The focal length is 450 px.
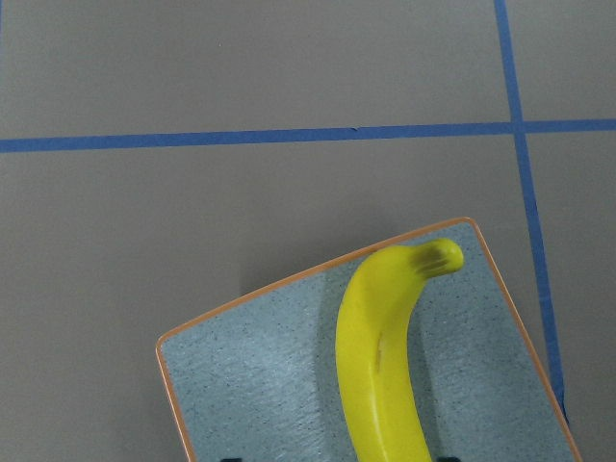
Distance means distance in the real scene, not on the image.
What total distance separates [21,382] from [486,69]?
0.422 metres

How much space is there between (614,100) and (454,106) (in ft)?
0.462

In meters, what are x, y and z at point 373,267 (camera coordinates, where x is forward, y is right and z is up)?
(0.238, 0.035, -0.018)

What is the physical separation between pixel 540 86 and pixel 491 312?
209 millimetres

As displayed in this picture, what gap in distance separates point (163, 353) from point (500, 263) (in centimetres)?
25.3

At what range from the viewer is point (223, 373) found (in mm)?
263

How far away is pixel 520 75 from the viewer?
14.58 inches

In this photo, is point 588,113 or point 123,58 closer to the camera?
point 123,58

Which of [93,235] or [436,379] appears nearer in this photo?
[436,379]

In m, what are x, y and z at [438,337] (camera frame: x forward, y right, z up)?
(0.284, 0.083, -0.066)

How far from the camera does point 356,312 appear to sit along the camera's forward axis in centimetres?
24.2

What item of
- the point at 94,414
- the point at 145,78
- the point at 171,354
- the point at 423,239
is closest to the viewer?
the point at 171,354

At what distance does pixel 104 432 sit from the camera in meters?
0.304

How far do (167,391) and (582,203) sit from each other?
33.7 cm

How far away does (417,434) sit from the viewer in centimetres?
24.8

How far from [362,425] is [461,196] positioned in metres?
0.195

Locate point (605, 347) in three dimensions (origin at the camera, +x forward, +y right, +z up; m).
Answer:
(0.342, 0.229, -0.089)

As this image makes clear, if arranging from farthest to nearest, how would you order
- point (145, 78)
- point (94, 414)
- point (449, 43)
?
point (449, 43) → point (145, 78) → point (94, 414)

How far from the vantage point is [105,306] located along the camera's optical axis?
316mm

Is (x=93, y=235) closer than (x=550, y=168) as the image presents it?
Yes

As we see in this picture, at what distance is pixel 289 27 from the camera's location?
359 millimetres

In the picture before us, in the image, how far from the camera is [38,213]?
32.1 centimetres

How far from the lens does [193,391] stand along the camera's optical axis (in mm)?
256
